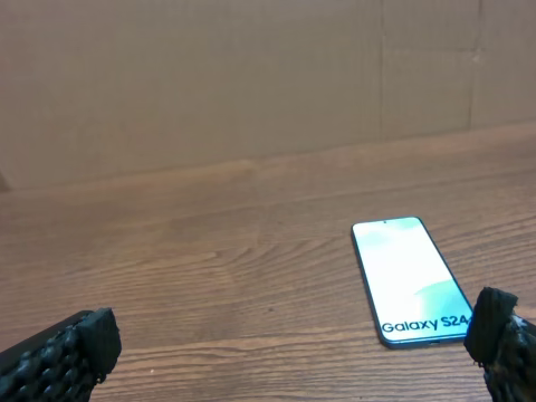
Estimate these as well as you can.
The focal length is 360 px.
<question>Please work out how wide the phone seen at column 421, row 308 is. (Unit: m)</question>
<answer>around 0.075 m</answer>
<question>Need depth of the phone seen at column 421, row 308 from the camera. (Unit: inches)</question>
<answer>around 11.4 in</answer>
